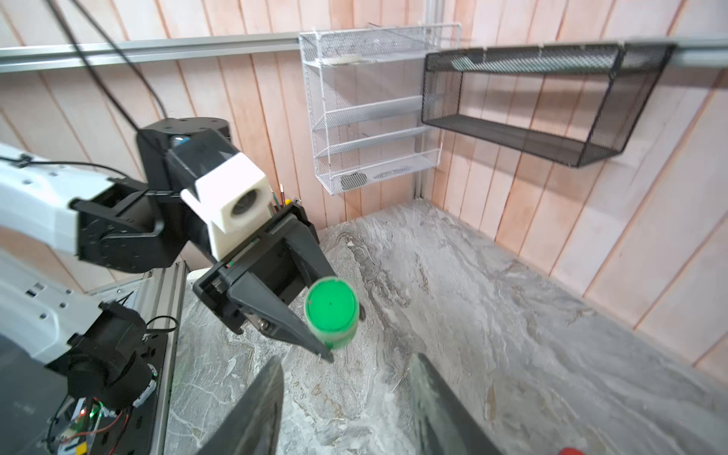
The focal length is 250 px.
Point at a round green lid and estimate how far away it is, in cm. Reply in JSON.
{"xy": [332, 304], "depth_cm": 14.9}
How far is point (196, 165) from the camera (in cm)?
13.1
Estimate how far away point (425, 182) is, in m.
0.862
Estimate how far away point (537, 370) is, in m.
0.382
